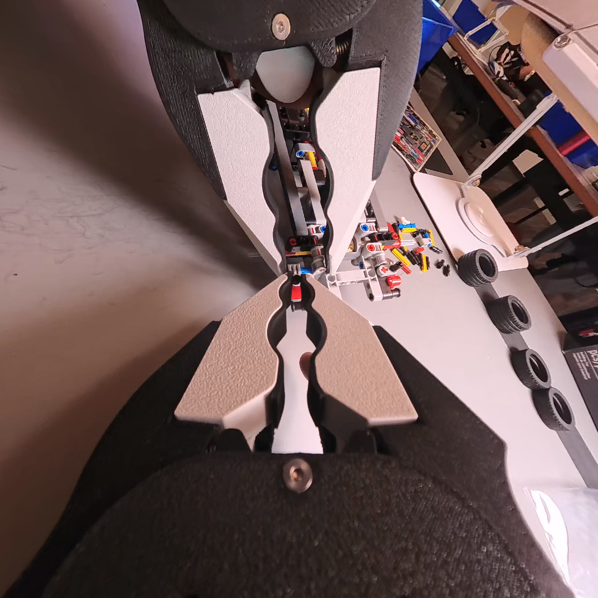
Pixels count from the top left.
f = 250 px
Q: Range to the point at (260, 167)?
(A) 22.7cm
(B) 8.0cm
(C) 16.0cm
(D) 11.3cm
A: D
Q: Using depth, how far is the point at (154, 239) from the point at (337, 588)?
(A) 8.1cm
(B) 1.7cm
(C) 17.4cm
(D) 3.8cm
A: C
Q: Would you say the point at (376, 223) sits under 11cm away from the camera?
(A) Yes
(B) No
A: B
Q: Say the depth of the point at (543, 410).
(A) 7.8cm
(B) 4.3cm
(C) 26.1cm
(D) 14.3cm
A: C
Q: Has the point at (337, 588) got more than 2cm of space between it and the camera?
(A) Yes
(B) No
A: A
